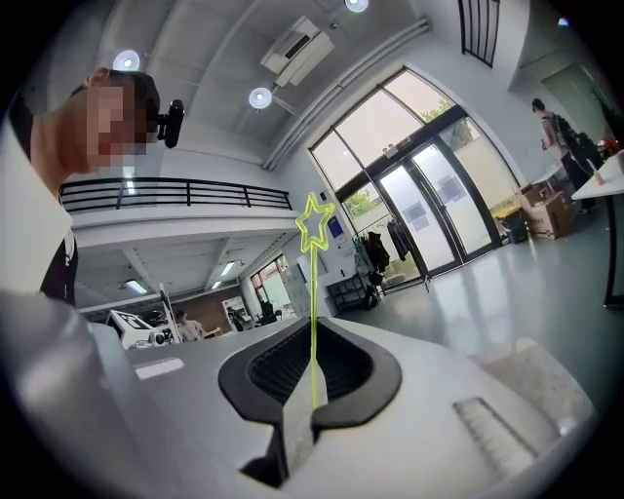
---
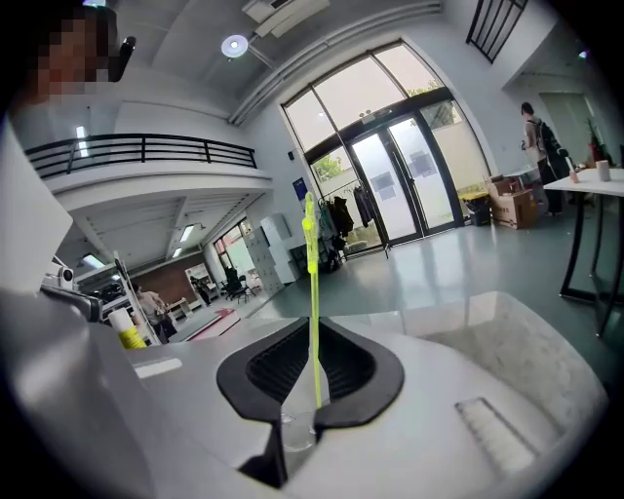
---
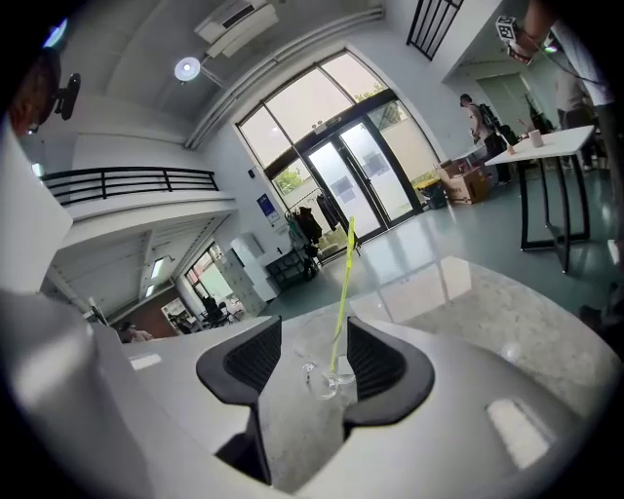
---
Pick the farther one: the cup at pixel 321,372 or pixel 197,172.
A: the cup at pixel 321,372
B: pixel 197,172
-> B
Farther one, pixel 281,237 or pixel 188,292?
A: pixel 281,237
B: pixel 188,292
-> B
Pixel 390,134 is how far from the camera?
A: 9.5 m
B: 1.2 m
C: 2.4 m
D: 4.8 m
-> C
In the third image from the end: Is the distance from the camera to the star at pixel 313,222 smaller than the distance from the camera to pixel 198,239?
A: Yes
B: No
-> B
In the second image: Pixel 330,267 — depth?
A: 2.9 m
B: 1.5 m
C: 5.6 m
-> A
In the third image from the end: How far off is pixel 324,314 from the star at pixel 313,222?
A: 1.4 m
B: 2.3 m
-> B
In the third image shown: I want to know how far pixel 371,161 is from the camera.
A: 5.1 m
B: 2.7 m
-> B
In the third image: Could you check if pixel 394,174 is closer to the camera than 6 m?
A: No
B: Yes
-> B
